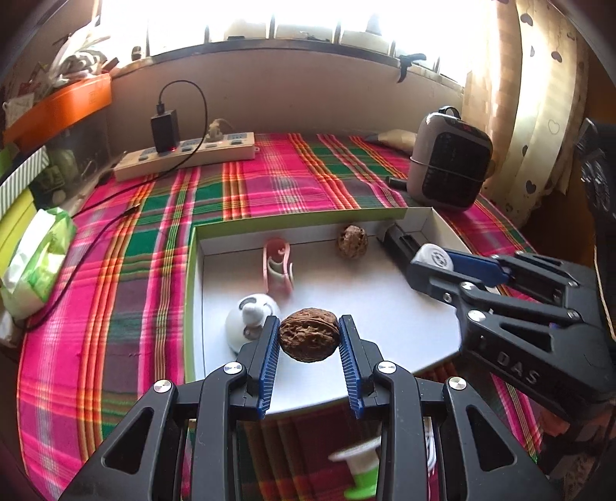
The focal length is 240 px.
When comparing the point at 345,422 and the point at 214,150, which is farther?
the point at 214,150

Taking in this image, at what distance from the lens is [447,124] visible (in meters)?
0.22

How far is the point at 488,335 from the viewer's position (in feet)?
0.22

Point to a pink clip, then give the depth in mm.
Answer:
[278,266], 184 mm

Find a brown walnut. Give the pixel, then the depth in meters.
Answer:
[309, 333], 0.102 meters

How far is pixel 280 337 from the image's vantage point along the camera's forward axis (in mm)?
110

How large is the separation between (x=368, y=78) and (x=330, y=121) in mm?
146

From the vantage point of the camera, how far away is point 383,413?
6.4 cm

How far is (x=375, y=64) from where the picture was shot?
38.2 cm

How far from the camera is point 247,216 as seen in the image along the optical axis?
0.24 metres

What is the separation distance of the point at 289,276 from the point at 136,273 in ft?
0.48

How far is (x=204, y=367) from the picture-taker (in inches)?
5.26

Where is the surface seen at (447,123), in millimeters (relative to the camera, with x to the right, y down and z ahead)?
(170, -168, 215)

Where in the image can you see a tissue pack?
[34, 260]

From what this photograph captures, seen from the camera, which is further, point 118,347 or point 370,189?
point 370,189

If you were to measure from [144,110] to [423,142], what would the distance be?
0.54m

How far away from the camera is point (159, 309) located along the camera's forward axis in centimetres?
16.2

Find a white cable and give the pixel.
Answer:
(430, 447)

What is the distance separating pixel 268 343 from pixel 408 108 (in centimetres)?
62.1

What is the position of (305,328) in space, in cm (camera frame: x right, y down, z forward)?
(-0.1, 3.1, 10.7)

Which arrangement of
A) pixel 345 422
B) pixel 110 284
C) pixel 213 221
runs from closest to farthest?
1. pixel 345 422
2. pixel 110 284
3. pixel 213 221
